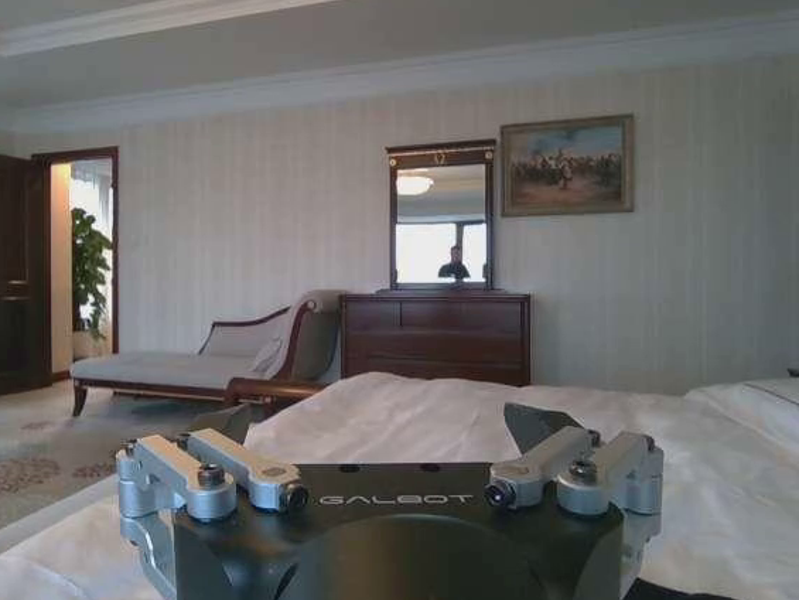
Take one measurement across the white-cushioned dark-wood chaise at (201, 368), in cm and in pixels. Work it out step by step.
True size ≈ 189.0 cm
Endpoints: (74, 406), (337, 328)
Size in pixels = √((337 − 74)² + (406 − 328)²) = 274 px
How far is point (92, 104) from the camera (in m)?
4.560
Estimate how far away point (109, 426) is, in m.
3.493
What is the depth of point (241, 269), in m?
4.180
